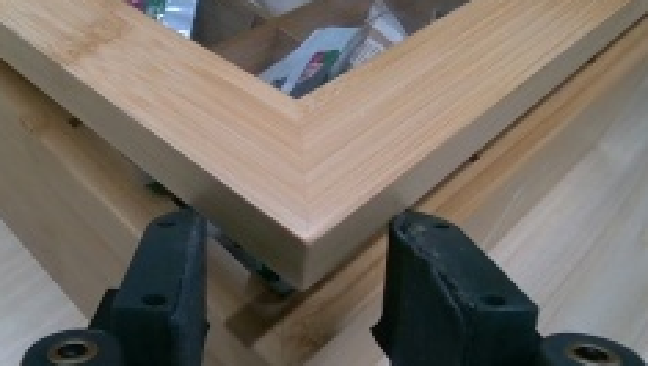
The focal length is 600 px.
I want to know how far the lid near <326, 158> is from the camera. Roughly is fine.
Estimated at 93 mm.

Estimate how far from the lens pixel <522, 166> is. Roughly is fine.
That's 165 mm.

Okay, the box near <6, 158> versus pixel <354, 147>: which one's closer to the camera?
The closer one is pixel <354, 147>.

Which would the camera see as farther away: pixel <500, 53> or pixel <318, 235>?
It would be pixel <500, 53>.

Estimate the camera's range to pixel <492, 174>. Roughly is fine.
It's roughly 151 mm from the lens.

